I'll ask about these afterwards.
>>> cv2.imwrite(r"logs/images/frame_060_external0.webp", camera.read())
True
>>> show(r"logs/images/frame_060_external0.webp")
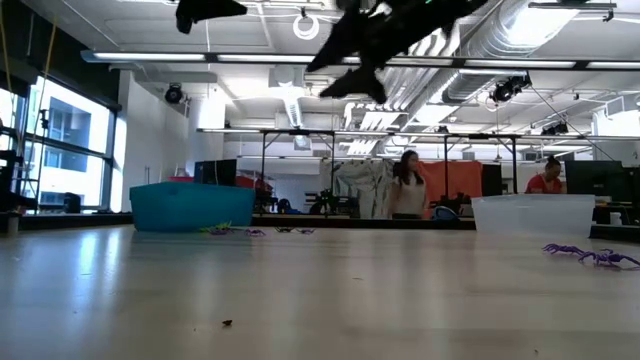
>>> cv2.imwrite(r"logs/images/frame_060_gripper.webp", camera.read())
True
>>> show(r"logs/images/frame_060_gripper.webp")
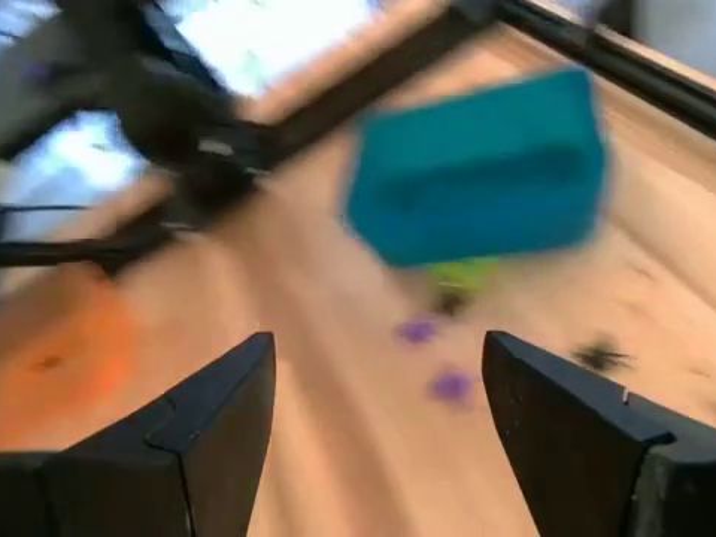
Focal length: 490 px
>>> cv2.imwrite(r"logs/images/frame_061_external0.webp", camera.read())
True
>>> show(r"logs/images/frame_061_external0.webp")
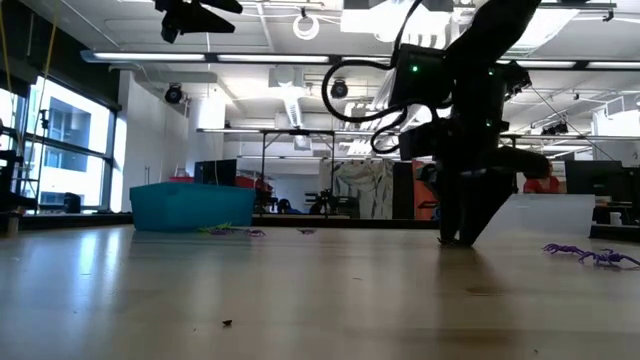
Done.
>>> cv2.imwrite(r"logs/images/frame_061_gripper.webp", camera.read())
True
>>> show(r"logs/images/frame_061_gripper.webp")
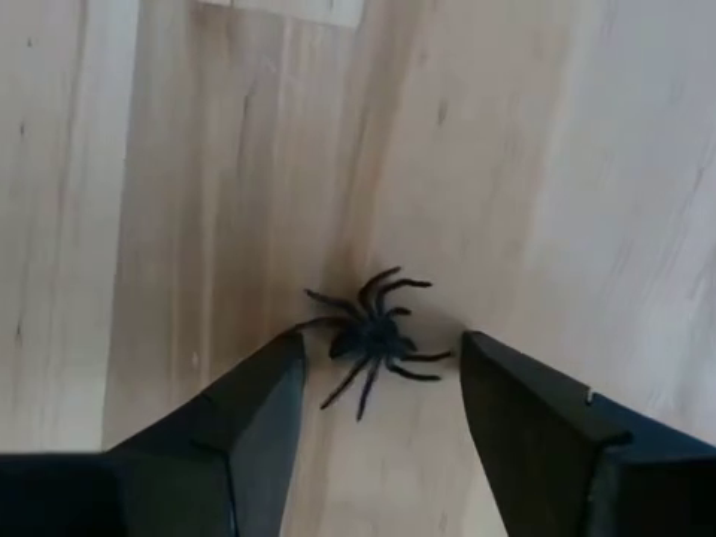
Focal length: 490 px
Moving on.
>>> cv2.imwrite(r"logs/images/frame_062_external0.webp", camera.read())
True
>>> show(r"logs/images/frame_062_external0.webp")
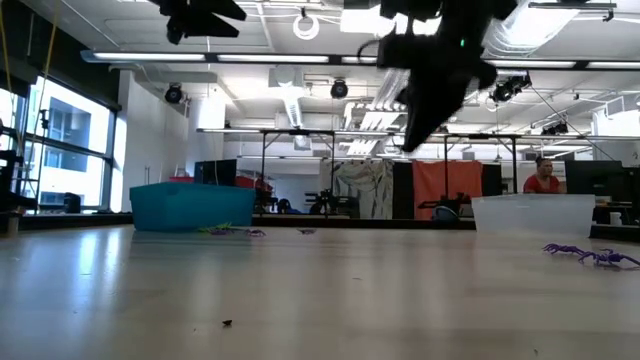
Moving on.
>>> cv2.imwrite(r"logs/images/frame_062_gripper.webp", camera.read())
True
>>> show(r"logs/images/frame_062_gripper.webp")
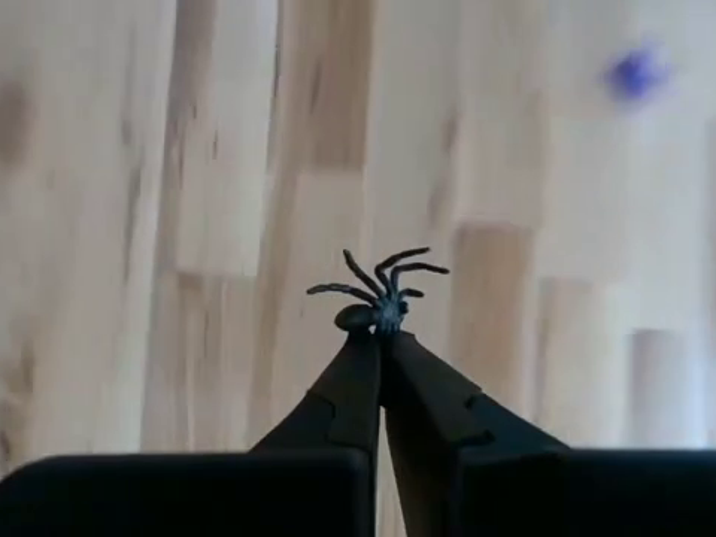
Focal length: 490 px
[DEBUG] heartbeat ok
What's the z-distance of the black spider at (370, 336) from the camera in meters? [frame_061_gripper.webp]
About 0.107 meters from the camera.

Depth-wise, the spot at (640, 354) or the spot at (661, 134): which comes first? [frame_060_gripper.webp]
The closer one is the spot at (640, 354).

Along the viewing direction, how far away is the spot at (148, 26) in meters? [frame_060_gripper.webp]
The depth is 0.473 meters.

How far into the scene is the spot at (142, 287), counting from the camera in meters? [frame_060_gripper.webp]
0.527 meters from the camera.

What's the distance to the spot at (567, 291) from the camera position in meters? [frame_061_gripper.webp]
I'd estimate 0.109 meters.

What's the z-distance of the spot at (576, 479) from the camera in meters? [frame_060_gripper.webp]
About 0.073 meters from the camera.

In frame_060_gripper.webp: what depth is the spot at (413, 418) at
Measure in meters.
I'd estimate 0.331 meters.

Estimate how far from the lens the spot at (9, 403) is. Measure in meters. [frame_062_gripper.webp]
0.190 meters, roughly.

